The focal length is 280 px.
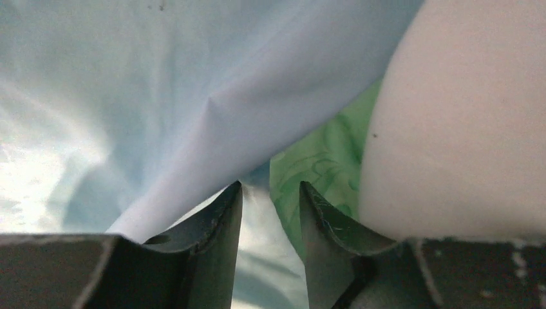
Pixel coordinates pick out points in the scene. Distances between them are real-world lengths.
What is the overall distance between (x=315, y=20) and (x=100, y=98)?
119mm

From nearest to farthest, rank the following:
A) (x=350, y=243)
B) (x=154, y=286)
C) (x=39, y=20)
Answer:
1. (x=154, y=286)
2. (x=350, y=243)
3. (x=39, y=20)

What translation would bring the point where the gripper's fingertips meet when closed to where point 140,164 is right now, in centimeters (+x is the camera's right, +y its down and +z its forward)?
(-7.4, -1.2, 0.7)

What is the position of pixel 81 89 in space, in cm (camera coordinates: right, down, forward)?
(-10.2, -3.5, 14.4)

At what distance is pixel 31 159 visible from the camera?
139 mm

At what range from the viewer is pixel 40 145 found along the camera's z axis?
14.1 centimetres

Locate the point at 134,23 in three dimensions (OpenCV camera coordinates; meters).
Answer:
(-0.072, -0.067, 0.140)

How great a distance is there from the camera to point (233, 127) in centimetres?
14.8

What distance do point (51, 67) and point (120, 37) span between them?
0.119 feet

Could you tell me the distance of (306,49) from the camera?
5.45 inches

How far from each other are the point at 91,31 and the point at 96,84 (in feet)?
0.085

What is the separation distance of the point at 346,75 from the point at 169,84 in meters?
0.096

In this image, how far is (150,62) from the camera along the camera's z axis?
0.146m

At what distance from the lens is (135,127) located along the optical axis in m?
0.154

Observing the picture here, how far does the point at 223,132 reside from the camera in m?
0.147

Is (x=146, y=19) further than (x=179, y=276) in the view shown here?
Yes

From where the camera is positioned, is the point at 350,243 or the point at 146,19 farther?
the point at 146,19

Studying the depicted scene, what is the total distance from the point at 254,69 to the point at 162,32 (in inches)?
2.05

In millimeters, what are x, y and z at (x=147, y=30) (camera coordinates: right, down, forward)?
(-66, -64, 142)

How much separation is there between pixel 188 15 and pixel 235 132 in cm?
6.4

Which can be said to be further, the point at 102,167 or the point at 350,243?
the point at 102,167

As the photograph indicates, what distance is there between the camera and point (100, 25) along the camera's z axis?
0.457 feet

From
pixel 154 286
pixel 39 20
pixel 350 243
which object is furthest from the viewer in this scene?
pixel 39 20

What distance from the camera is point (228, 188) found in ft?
0.435

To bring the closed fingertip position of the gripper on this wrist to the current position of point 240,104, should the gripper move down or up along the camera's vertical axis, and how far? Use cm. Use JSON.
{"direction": "up", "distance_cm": 4.4}

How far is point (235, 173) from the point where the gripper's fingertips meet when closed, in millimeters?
23

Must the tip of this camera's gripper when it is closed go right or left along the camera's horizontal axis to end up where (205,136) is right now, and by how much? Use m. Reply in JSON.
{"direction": "left", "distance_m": 0.034}
